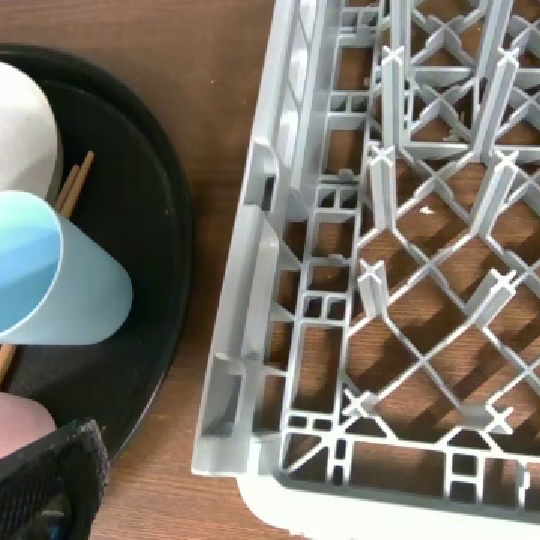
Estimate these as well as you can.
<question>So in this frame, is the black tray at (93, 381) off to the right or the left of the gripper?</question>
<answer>Left.</answer>
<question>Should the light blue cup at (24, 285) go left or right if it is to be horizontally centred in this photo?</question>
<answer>Right.</answer>
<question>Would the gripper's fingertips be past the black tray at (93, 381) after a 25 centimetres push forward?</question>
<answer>Yes.</answer>
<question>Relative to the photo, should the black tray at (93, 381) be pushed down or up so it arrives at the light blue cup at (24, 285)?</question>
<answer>Up.</answer>
